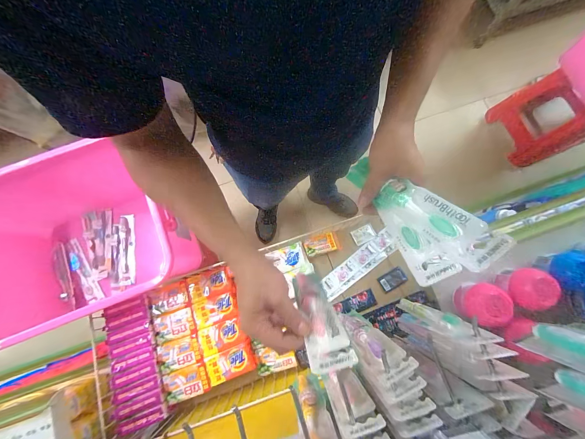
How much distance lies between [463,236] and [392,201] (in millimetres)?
91

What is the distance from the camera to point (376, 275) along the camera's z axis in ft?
2.35

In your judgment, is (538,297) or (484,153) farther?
(484,153)

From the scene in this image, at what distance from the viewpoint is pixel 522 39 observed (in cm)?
136.1

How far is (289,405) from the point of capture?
0.56 meters

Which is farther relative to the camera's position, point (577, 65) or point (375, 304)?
point (577, 65)

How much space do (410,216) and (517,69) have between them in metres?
1.77

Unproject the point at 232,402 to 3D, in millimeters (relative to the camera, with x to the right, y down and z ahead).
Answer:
(-153, 464, 633)

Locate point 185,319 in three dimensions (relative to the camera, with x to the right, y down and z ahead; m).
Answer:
(-0.278, 0.259, 0.646)

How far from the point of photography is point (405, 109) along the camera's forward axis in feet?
1.09

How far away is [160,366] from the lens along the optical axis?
1.995 ft

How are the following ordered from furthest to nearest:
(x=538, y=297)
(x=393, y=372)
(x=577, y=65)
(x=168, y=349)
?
(x=577, y=65) > (x=168, y=349) > (x=538, y=297) > (x=393, y=372)

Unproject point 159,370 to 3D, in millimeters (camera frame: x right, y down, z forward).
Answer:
(-323, 366, 606)

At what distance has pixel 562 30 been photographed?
1.26 m

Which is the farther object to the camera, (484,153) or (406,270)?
(484,153)

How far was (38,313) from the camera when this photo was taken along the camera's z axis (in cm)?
68.0

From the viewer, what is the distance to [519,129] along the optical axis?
1.41 metres

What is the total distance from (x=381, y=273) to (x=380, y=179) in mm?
444

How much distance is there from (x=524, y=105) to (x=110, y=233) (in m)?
2.09

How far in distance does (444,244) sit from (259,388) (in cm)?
60.8

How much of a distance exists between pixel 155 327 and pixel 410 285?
68.0 cm

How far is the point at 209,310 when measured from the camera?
0.65 m

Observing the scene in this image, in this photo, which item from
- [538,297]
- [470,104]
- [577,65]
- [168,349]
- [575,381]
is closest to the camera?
[575,381]
